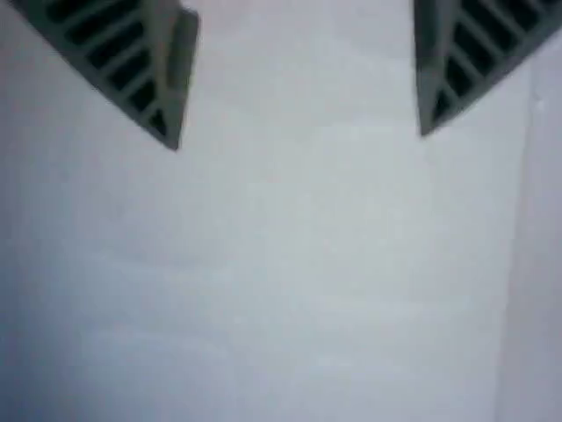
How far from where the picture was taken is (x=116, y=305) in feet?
0.74

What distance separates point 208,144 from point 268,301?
0.10 meters

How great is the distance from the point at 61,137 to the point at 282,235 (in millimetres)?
138

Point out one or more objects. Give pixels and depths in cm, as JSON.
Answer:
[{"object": "white sheet", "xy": [291, 282], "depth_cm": 23.6}]

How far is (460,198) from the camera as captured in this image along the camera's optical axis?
9.73 inches

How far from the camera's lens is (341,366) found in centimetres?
23.6

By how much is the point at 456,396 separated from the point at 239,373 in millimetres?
131

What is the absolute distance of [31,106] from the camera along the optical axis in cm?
22.7

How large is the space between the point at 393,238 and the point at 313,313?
0.07 metres

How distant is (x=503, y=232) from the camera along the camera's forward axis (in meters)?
0.25

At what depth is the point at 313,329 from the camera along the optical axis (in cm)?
23.5

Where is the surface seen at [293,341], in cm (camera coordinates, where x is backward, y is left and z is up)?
(-23.4, -1.3, -7.9)

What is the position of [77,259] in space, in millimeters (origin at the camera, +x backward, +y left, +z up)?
(-225, 109, -30)

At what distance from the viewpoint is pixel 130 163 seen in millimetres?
230

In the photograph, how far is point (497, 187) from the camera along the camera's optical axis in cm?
24.9
